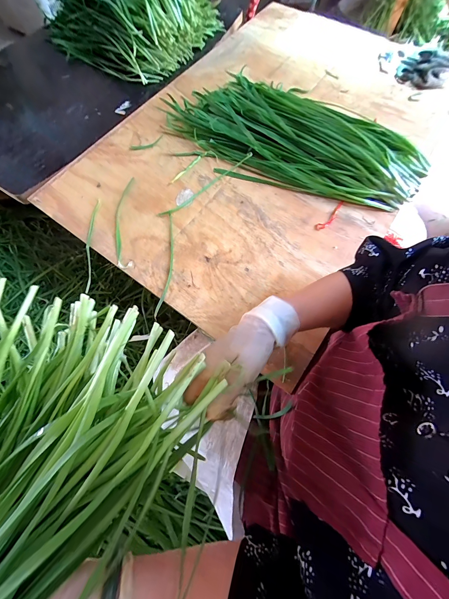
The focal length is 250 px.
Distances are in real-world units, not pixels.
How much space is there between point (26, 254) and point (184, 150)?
2.105ft

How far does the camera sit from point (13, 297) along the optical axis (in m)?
0.769

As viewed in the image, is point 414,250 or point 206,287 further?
point 206,287

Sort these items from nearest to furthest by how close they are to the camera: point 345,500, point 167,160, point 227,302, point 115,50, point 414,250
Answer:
point 345,500 → point 414,250 → point 227,302 → point 167,160 → point 115,50

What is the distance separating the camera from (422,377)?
0.650 ft

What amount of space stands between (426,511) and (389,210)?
0.478 m

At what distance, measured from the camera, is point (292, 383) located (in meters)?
0.373

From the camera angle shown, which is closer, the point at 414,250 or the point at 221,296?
the point at 414,250

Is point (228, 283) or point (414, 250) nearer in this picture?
point (414, 250)

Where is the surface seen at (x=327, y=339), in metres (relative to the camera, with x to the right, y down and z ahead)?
(0.162, 0.061, 0.397)

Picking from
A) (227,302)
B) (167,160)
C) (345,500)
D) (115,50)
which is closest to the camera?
(345,500)

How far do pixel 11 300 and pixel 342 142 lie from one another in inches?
38.45

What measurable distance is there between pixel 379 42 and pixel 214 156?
0.610 m

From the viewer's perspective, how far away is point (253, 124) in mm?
505

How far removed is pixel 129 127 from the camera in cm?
55.1

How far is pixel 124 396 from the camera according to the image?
7.48 inches

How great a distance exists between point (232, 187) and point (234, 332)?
0.355m

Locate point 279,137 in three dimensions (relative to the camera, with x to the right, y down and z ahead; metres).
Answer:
(0.108, -0.321, 0.485)

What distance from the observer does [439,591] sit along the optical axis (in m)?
0.135

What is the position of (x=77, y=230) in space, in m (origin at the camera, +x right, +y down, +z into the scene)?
(-0.278, -0.132, 0.467)

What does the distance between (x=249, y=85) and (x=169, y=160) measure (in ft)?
0.835

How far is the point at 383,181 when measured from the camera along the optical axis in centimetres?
45.0

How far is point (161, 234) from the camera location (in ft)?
1.503
